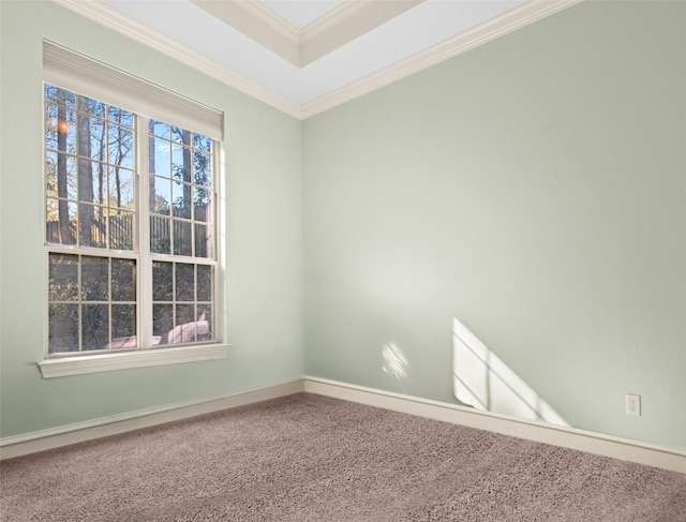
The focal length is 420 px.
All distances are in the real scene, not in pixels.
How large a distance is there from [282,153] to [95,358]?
2.51 meters

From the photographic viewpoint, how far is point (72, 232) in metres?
2.88

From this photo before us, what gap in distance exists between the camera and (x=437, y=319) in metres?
3.39

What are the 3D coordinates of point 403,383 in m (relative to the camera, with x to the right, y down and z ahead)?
(0.51, 1.03, 3.59)

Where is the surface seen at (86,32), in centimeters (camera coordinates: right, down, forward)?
(-176, -156, 290)

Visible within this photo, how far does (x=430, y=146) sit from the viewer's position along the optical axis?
138 inches

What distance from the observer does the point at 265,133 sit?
13.6 feet

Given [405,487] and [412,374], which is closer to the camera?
[405,487]

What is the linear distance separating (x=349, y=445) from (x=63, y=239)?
2328 mm

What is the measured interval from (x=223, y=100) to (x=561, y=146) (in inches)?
109

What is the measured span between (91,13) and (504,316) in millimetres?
3552

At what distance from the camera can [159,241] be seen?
3.37m

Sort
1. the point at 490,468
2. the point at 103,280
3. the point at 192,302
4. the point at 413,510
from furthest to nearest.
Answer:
the point at 192,302 → the point at 103,280 → the point at 490,468 → the point at 413,510

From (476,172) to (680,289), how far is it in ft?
4.84

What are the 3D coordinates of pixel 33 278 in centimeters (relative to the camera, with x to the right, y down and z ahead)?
(-191, 11, 262)

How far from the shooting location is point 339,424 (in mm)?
3168

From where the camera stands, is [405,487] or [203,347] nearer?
[405,487]

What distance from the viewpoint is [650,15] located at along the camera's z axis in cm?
249

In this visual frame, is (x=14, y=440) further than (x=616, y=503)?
Yes

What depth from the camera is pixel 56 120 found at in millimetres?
2842

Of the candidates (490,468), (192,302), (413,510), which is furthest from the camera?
(192,302)

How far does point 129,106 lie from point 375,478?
3017 mm

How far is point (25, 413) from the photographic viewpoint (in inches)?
99.3
